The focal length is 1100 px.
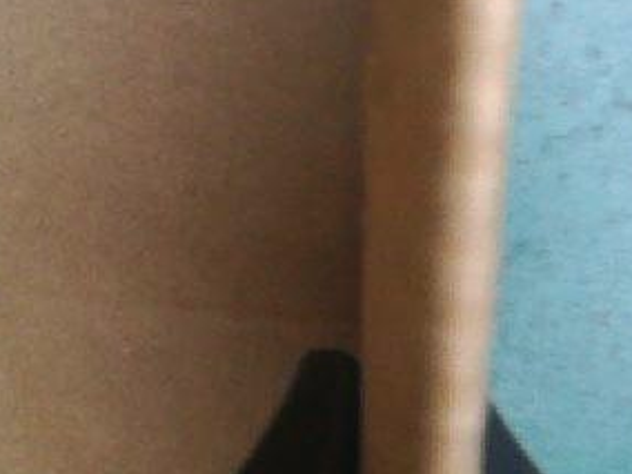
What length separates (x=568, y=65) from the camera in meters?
0.181

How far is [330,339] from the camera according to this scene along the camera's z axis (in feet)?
0.548

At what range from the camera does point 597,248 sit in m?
0.190

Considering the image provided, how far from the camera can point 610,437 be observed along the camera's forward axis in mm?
199

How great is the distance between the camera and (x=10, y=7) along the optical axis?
0.509ft

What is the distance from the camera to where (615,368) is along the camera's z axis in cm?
19.5

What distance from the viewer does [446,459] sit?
0.229 feet

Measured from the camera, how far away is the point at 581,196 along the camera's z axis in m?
0.187

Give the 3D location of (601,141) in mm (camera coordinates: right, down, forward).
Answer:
(49, -16, 185)

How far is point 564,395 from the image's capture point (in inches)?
7.74
